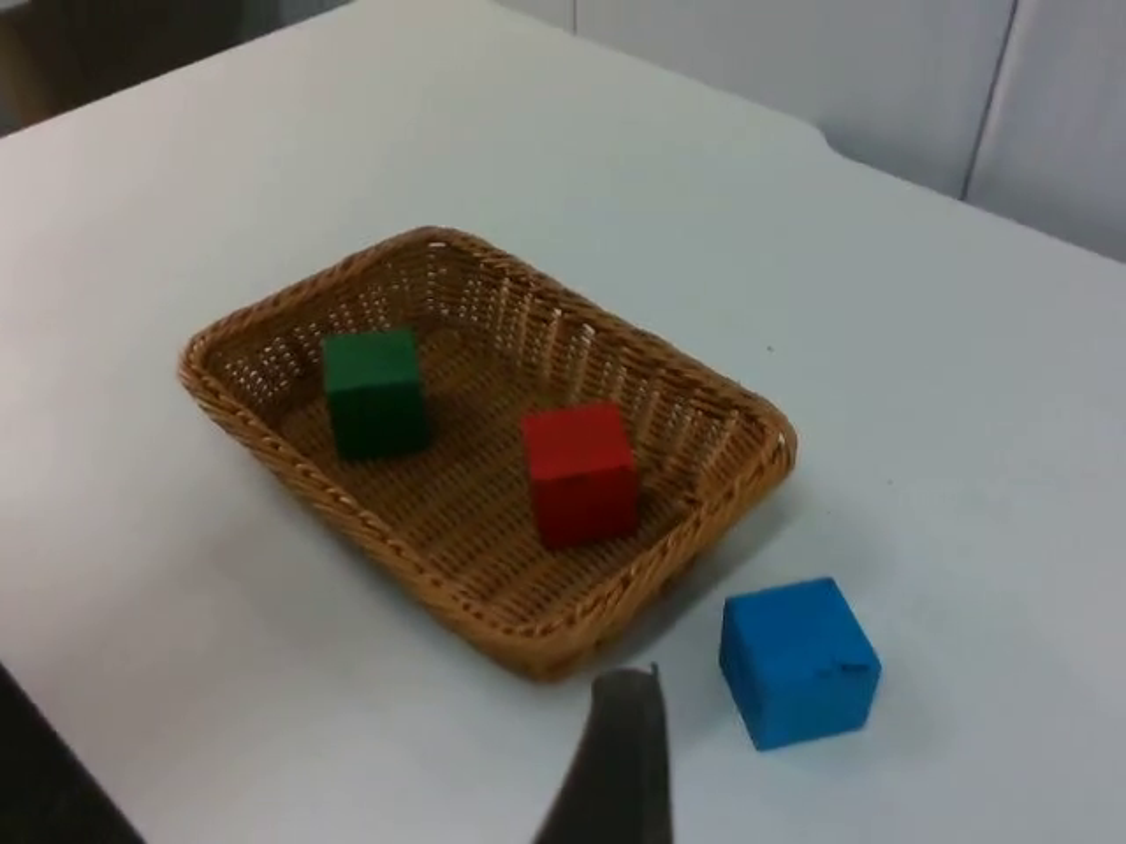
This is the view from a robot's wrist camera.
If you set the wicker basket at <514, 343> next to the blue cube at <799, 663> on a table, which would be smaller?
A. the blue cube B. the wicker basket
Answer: A
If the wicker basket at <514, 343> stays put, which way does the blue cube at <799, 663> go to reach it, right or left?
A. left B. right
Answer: A
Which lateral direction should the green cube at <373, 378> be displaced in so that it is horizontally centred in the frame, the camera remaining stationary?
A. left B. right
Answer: B
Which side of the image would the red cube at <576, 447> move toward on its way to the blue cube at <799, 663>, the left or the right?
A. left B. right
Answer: B
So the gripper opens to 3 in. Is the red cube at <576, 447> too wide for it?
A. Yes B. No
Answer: B
